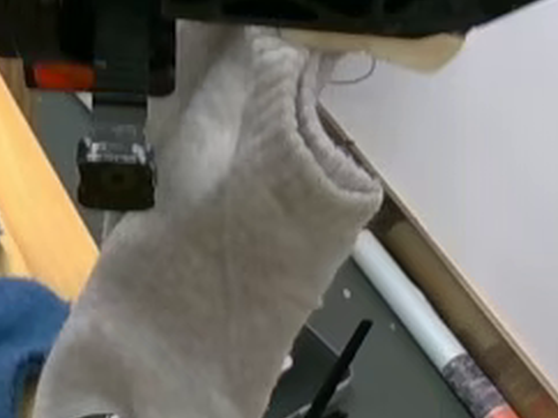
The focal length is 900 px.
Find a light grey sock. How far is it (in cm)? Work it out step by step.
Position in the image: (206, 282)
Opposite edges: (101, 252), (295, 332)
Span in pixels = sqrt((295 - 101)^2 + (332 - 252)^2) = 210 px
True span ≈ 6.2 cm
Depth = focal length * true span / span in pixels = 900 * 6.2 / 210 = 26.6 cm
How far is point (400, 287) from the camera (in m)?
1.352
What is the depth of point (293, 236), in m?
0.222
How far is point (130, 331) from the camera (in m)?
0.266
